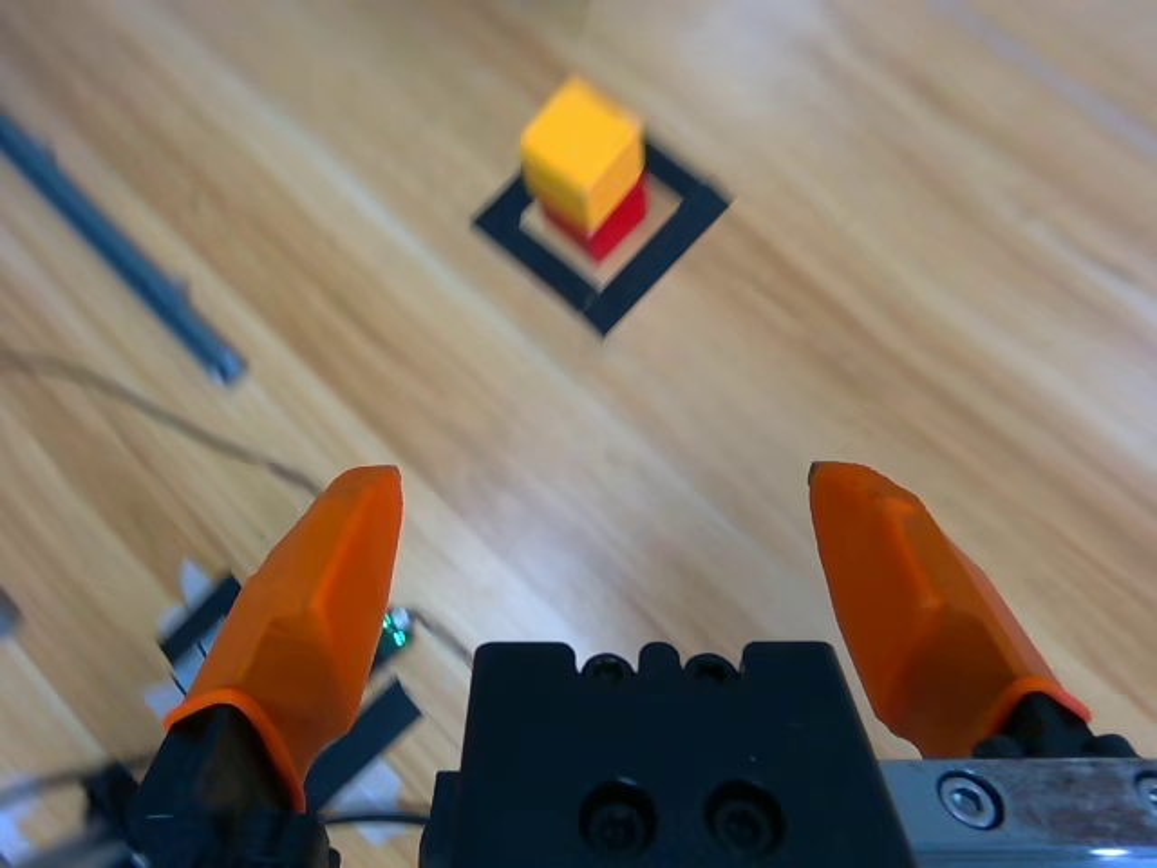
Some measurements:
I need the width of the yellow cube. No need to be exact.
The real-world width of the yellow cube is close to 52mm.
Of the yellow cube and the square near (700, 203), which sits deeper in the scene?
When the yellow cube and the square near (700, 203) are compared by camera distance, the farther is the square.
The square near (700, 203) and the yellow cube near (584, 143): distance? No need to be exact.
Taking depth into account, the square near (700, 203) and the yellow cube near (584, 143) are 96mm apart.
